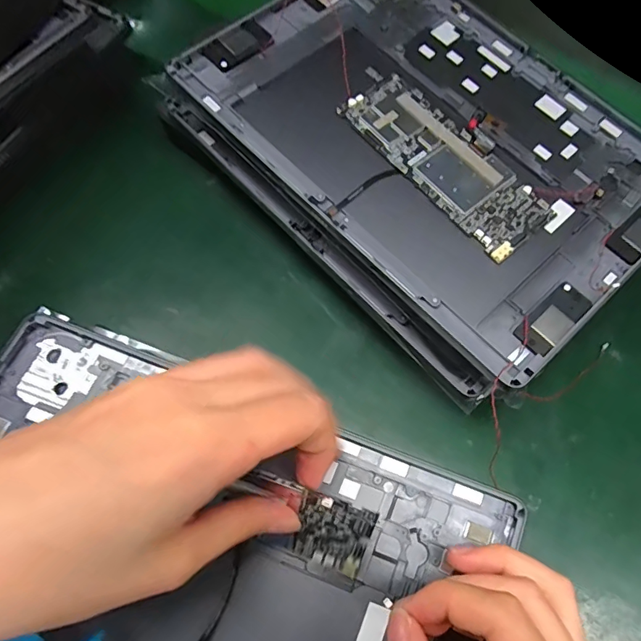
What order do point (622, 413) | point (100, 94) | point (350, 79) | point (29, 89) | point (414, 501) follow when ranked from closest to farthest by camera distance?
point (414, 501), point (622, 413), point (350, 79), point (29, 89), point (100, 94)

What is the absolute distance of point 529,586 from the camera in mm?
142

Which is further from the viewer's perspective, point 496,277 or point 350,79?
point 350,79

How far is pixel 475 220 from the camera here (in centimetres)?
23.4

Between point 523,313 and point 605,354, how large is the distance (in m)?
0.085

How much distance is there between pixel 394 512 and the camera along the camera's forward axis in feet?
0.650

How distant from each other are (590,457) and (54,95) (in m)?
0.374

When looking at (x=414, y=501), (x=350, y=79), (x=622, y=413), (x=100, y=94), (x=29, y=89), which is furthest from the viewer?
(x=100, y=94)

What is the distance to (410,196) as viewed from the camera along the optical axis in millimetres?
245

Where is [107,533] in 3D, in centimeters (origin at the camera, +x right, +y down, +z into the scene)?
(-5.3, 5.5, 12.0)

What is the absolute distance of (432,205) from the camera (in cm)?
24.2

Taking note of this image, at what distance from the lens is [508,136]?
25.4 cm

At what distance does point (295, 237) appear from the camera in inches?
10.77

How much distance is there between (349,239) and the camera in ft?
0.760

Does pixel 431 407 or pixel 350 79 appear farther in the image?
pixel 350 79

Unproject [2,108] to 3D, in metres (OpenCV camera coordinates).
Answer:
(-0.167, -0.111, 0.295)

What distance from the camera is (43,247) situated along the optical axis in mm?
344

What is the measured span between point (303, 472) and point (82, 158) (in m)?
0.277

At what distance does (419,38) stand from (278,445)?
26.1 centimetres

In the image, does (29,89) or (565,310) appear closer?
(565,310)

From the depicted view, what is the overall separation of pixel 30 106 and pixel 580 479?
373 millimetres

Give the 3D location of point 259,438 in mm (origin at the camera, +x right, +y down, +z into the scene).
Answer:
(-17, 36, 138)

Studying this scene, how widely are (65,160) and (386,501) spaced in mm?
296
